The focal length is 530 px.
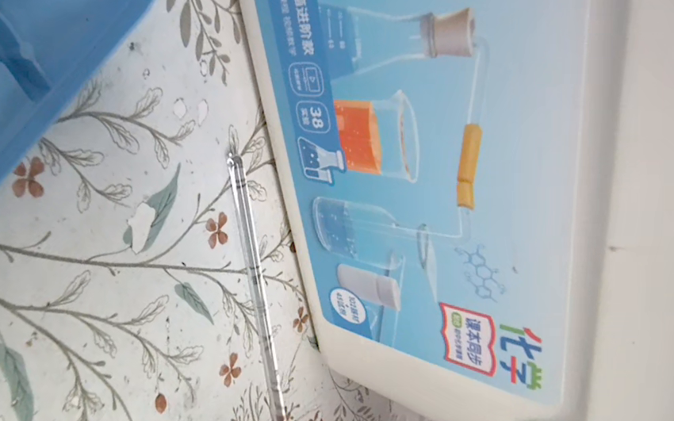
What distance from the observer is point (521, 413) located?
0.218 m

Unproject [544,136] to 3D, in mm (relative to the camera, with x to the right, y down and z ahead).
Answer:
(51, -17, 162)

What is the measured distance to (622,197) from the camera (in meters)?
0.159

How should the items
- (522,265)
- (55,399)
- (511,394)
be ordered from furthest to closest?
1. (511,394)
2. (522,265)
3. (55,399)

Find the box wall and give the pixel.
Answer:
(665, 109)

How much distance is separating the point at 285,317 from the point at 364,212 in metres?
0.079

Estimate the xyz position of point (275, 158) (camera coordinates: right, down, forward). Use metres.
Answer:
(-0.029, -0.022, 0.240)

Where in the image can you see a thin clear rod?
[254,273]

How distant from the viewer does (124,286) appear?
0.175 m

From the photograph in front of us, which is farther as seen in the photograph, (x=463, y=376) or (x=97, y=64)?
(x=463, y=376)

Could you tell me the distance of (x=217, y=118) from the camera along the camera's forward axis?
20.6 centimetres

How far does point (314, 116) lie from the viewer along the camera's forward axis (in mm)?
204

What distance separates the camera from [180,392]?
0.206 metres

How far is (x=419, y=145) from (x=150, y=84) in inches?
3.55

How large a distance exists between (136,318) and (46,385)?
3.9 cm

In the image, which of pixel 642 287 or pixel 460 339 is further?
pixel 460 339

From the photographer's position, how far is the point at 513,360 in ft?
0.678

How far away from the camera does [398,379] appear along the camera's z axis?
253 millimetres

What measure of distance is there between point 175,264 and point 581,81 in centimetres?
13.4
